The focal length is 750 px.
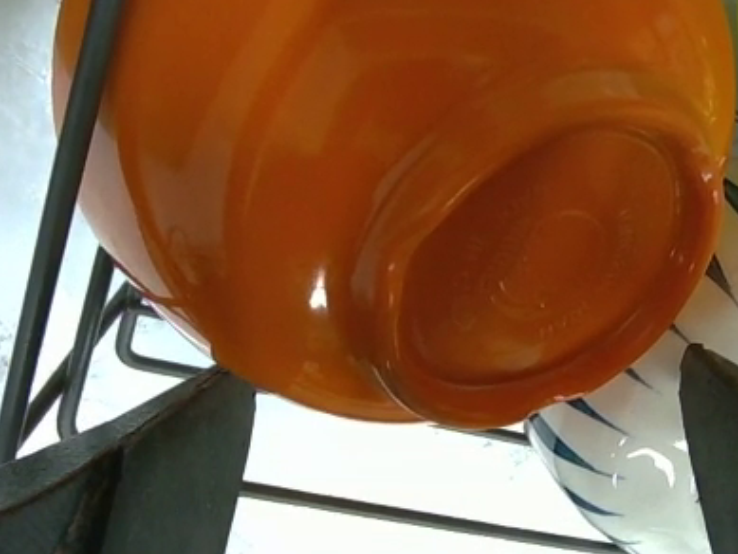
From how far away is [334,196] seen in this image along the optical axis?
96 mm

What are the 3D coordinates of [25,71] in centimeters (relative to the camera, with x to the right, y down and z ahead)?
(-7.4, -4.5, 17.3)

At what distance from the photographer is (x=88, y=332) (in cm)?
20.3

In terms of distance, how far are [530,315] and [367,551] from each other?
0.581 feet

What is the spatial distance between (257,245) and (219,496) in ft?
0.18

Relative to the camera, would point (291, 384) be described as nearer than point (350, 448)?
Yes

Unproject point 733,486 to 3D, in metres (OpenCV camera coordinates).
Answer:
(0.058, 0.034, 0.111)

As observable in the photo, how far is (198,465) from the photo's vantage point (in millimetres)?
123

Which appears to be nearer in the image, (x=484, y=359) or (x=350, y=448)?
(x=484, y=359)

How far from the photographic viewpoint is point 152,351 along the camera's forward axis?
21.2 centimetres

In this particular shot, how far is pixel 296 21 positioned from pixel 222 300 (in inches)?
1.53

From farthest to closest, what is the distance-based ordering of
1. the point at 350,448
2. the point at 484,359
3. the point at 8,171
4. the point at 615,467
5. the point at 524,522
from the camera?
the point at 524,522, the point at 350,448, the point at 8,171, the point at 615,467, the point at 484,359

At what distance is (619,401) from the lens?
15.7 centimetres

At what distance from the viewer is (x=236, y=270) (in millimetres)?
103

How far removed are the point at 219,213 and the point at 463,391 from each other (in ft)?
0.14

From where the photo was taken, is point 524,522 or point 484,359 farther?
point 524,522

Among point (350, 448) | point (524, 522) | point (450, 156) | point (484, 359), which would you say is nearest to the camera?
point (450, 156)

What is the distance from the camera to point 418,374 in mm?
106

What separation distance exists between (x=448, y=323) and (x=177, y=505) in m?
0.05

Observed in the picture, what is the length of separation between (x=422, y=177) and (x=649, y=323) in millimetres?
49

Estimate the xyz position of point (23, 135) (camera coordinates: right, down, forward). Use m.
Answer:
(-0.077, -0.032, 0.180)

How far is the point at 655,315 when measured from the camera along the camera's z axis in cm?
11.4

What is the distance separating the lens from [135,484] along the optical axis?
103 mm
